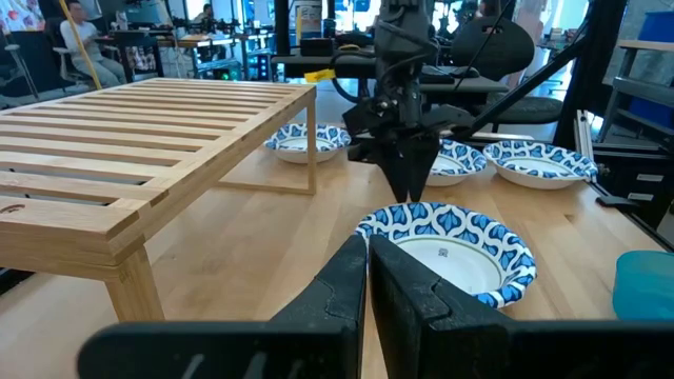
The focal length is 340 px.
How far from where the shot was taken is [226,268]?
38.6 centimetres

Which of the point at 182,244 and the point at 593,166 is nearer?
the point at 182,244

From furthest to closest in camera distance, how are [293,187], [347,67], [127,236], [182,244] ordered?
[347,67]
[293,187]
[182,244]
[127,236]

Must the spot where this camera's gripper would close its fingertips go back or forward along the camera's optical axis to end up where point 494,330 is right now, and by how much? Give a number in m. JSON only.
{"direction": "back", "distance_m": 0.072}

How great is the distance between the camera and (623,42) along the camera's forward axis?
9.006 ft

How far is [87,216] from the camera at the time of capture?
15.5cm

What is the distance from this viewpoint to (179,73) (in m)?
3.426

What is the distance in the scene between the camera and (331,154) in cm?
67.1

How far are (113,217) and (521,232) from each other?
18.81 inches

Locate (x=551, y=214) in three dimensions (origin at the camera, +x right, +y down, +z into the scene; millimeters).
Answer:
(322, 33, 515)

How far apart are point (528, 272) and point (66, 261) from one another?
0.354 m

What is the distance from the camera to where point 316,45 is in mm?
1129

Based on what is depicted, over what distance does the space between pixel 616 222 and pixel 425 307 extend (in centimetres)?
58.4

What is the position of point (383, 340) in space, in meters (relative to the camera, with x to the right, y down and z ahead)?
(0.011, 0.037, 0.086)

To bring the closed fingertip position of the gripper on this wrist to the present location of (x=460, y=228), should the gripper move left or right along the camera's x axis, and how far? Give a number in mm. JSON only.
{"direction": "right", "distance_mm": 136}

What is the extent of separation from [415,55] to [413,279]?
1.202 feet

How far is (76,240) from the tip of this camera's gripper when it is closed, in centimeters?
13.1

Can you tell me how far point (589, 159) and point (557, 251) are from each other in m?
0.264

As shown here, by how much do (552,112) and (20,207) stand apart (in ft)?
5.300

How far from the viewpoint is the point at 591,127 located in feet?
2.150

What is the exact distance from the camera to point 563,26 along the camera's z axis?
3826 mm

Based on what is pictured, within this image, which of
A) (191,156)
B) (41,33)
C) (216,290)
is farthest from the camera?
(41,33)

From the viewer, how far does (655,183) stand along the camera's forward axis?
2.270 feet

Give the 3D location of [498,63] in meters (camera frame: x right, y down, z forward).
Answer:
(0.767, -0.623, 1.635)

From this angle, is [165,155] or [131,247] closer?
[131,247]

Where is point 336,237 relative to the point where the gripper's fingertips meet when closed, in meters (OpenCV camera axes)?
(-0.015, 0.040, 0.340)
